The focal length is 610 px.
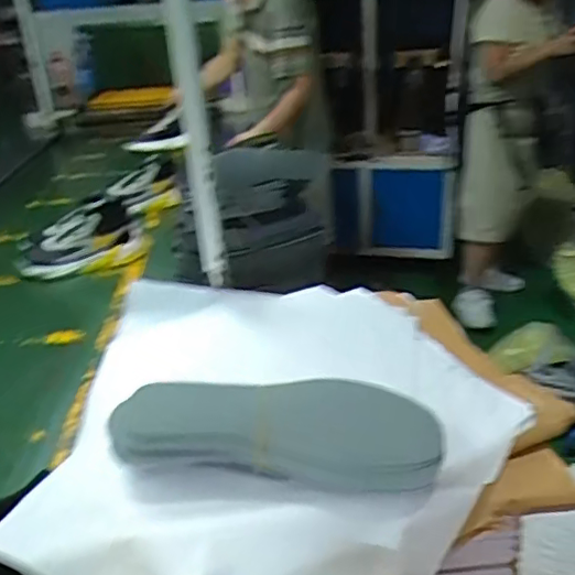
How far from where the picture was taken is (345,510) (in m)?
0.441

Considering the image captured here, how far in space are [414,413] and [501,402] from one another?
12.9cm

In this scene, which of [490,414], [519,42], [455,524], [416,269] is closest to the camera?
[455,524]

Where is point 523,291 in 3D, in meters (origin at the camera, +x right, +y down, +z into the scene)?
(0.965, 0.016, 2.510)

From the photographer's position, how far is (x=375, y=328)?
689 mm

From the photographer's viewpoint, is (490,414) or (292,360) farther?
(292,360)

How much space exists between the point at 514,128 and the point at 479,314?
0.691 metres

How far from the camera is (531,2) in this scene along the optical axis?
1648mm

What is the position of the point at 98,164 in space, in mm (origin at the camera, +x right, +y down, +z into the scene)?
(-674, -438, 2193)

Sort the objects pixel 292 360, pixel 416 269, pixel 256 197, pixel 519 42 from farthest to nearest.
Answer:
pixel 416 269, pixel 519 42, pixel 256 197, pixel 292 360

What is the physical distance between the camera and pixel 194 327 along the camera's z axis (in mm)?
696

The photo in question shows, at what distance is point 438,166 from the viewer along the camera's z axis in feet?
8.080

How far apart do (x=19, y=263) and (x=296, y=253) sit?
734 mm

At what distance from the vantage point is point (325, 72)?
221.8 cm

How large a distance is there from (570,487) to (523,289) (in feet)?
7.095

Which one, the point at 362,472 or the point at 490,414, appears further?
the point at 490,414

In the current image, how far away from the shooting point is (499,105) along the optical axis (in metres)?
2.107

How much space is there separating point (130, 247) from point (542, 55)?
148.9 centimetres

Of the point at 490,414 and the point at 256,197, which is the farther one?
the point at 256,197

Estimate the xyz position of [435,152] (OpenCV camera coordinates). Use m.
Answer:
(0.584, -0.532, 2.422)

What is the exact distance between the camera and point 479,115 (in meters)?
2.160

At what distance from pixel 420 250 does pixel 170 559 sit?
2338 millimetres

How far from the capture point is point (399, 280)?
2525 millimetres
